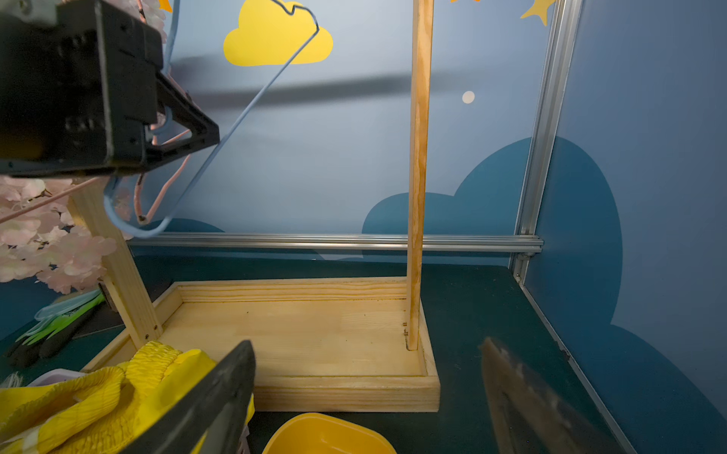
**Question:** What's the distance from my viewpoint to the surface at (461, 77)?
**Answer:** ~53.8 centimeters

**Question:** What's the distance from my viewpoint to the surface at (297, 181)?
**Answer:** ~68.3 centimeters

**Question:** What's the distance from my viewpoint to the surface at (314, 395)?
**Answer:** ~38.9 centimeters

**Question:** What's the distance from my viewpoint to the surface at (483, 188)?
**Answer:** ~61.8 centimeters

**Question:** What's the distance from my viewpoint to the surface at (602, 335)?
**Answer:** ~41.0 centimeters

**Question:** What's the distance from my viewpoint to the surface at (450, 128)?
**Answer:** ~58.0 centimeters

